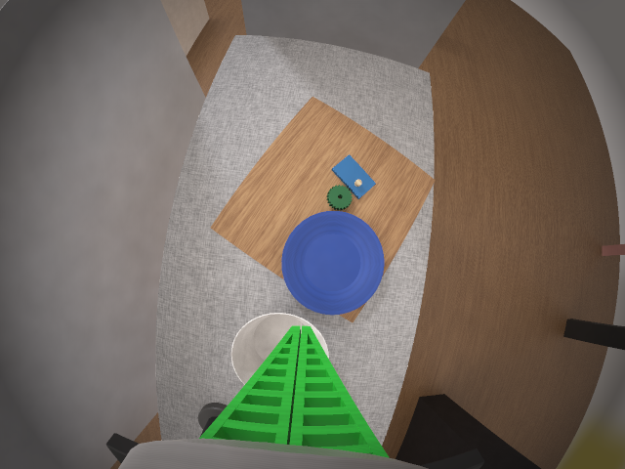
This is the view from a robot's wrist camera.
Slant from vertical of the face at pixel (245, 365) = 13°
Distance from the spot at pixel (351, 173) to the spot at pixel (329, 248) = 14.9 cm
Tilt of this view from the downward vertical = 7°
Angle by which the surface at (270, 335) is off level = 0°
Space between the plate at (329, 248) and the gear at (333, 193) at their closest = 0.9 cm
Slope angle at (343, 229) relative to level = 25°
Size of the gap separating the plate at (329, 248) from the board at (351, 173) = 4.0 cm
